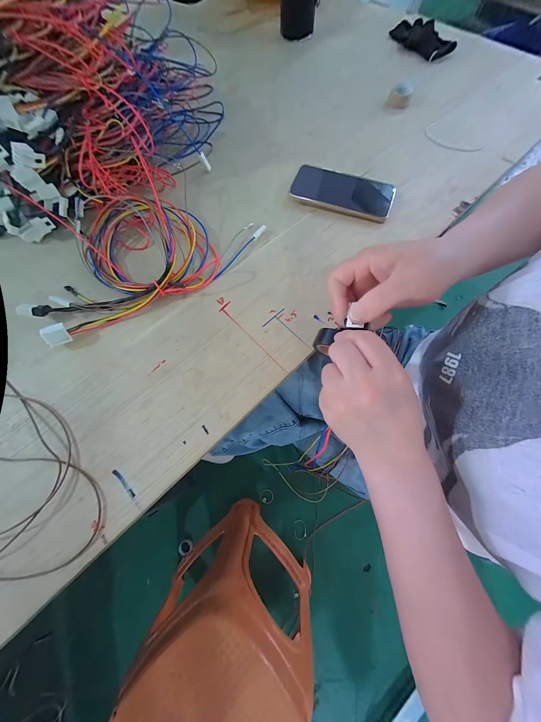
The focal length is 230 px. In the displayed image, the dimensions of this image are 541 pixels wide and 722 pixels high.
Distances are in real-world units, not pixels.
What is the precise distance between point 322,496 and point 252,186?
0.96m

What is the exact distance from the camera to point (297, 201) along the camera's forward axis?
37.0cm

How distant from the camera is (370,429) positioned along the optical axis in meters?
0.18

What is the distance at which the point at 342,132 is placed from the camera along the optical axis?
1.446 ft

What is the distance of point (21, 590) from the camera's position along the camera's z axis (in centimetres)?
21.7

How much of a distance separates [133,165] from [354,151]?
393 millimetres

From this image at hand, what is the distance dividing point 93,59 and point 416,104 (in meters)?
0.56

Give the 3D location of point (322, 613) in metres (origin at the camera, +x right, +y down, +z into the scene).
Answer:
(0.170, 0.832, 0.750)

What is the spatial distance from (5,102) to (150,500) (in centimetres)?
50.1

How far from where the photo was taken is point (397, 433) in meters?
0.18

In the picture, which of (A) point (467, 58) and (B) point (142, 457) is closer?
(B) point (142, 457)

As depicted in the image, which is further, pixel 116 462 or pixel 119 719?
pixel 119 719

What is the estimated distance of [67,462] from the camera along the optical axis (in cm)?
25.5

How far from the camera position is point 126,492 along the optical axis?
244 mm

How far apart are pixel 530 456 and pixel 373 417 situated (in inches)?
3.75

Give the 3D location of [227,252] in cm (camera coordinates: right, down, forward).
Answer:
(-6.5, -16.5, 34.5)

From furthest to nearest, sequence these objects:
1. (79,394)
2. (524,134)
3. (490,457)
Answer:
(524,134), (79,394), (490,457)

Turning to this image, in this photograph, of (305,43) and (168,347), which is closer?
(168,347)

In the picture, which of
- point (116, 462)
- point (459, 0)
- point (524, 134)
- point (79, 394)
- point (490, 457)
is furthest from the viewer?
point (459, 0)

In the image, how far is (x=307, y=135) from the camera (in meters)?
0.44

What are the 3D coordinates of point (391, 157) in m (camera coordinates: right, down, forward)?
(0.219, -0.368, 0.411)

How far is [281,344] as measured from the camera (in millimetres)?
296

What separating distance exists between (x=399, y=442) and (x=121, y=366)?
1.047ft
